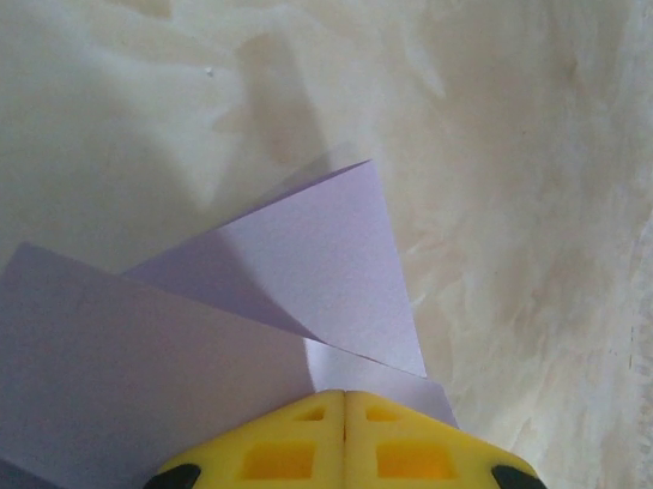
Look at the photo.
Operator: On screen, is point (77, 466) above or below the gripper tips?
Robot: below
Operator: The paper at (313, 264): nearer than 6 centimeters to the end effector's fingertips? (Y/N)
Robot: Y
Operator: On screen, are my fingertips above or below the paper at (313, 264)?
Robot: below
